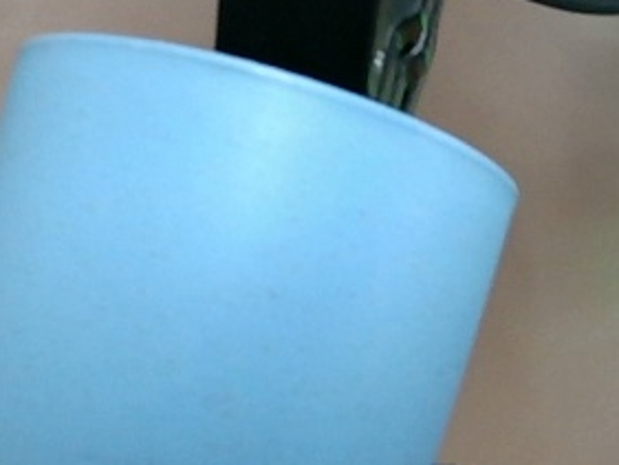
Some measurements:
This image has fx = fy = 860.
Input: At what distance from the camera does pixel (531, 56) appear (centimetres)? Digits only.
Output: 92.0
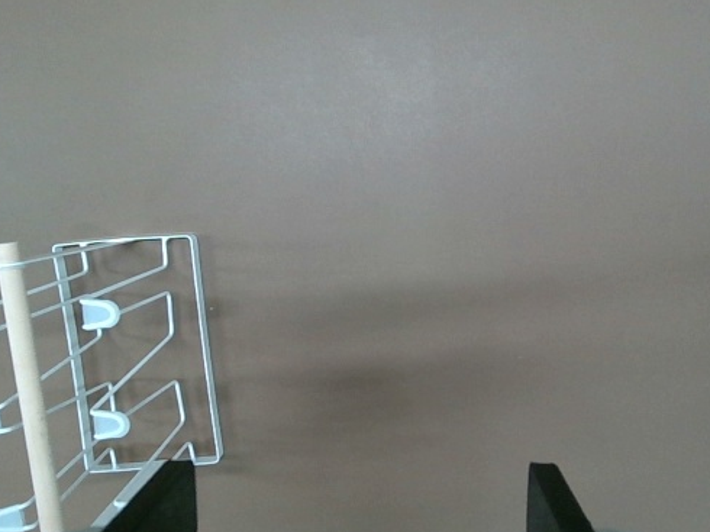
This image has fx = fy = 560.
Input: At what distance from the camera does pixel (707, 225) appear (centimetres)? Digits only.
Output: 50.6
